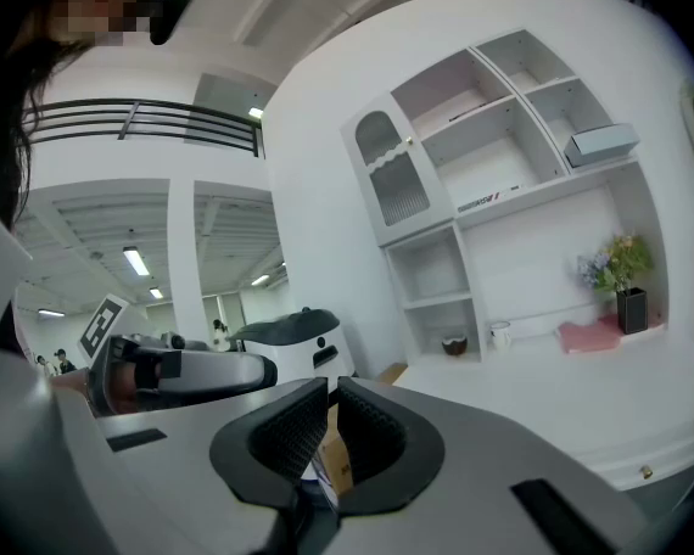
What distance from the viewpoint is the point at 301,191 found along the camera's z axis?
4.876 feet

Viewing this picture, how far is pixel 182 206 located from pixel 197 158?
58.7cm

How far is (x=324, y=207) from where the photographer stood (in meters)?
1.316

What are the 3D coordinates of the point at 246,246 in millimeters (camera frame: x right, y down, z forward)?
(-2026, -641, 3420)

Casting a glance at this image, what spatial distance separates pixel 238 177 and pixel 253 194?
9.81 inches

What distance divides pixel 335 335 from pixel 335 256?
56.1cm

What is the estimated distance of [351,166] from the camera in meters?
1.113

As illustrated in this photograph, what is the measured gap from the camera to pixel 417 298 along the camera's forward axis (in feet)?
2.755

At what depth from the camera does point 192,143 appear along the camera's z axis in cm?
145.8

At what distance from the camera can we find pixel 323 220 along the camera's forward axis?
4.407 ft

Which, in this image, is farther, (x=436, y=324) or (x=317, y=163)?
(x=317, y=163)

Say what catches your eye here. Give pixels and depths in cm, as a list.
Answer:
- bowl [453,346]: 64.7 cm
- cup [501,332]: 56.5 cm

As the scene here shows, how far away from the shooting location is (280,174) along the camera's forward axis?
1.692 meters

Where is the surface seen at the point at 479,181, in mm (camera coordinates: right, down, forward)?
(579, -421, 665)

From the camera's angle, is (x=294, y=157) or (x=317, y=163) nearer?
(x=317, y=163)

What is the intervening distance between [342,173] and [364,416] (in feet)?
4.396

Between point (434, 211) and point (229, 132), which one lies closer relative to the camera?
point (434, 211)

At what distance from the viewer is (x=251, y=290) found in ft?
20.417
